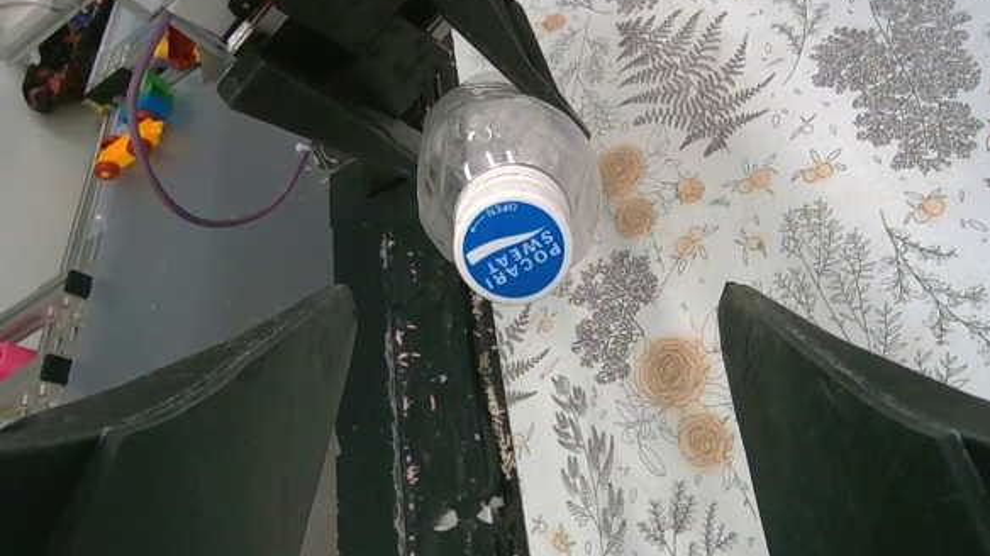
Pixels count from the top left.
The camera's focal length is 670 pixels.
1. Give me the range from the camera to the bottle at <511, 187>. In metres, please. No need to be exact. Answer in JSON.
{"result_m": 0.16}
